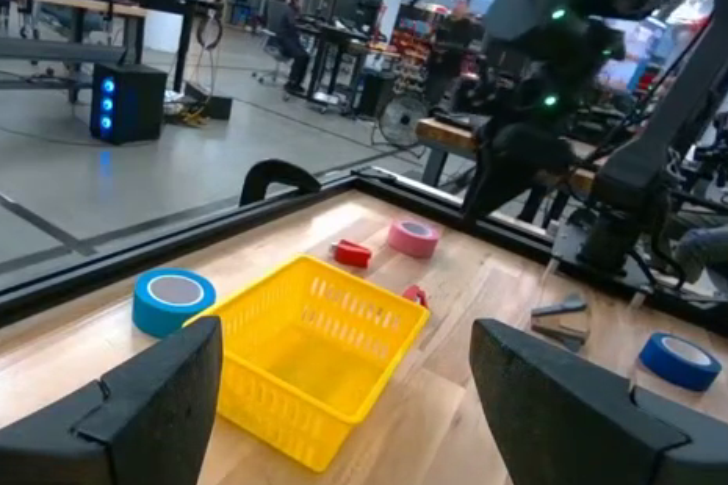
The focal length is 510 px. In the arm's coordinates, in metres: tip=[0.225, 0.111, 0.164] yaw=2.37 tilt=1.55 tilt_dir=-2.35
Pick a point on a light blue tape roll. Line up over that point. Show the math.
Light blue tape roll: pixel (172, 291)
Going straight down, the gripper lands: below the image
Error right in the image ≈ -0.081 m
Error up in the image ≈ 0.239 m
Image right, in the arm's axes = (cos(yaw), sin(yaw)) = (cos(2.37), sin(2.37)) = (-0.717, 0.697)
Image up, in the arm's axes = (-sin(yaw), cos(yaw)) = (-0.697, -0.717)
Move = error right × image right + error up × image up = -0.081 × (-0.717, 0.697) + 0.239 × (-0.697, -0.717) = (-0.109, -0.228) m
Goal = tip + move = (0.225, 0.111) + (-0.109, -0.228) = (0.116, -0.117) m
Distance to move = √((-0.109)² + (-0.228)²) = 0.253 m
Lined up already (within 0.02 m)? 0.253 ≥ 0.02, so no
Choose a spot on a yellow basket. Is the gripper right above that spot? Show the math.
Yellow basket: pixel (320, 329)
Going straight down, the gripper lands: below the image
Error right in the image ≈ 0.034 m
Error up in the image ≈ 0.265 m
Image right, in the arm's axes = (cos(yaw), sin(yaw)) = (cos(2.37), sin(2.37)) = (-0.717, 0.697)
Image up, in the arm's axes = (-sin(yaw), cos(yaw)) = (-0.697, -0.717)
Move = error right × image right + error up × image up = 0.034 × (-0.717, 0.697) + 0.265 × (-0.697, -0.717) = (-0.209, -0.166) m
Goal = tip + move = (0.225, 0.111) + (-0.209, -0.166) = (0.016, -0.055) m
Distance to move = √((-0.209)² + (-0.166)²) = 0.267 m
Lined up (within 0.02 m)? 0.267 ≥ 0.02, so no
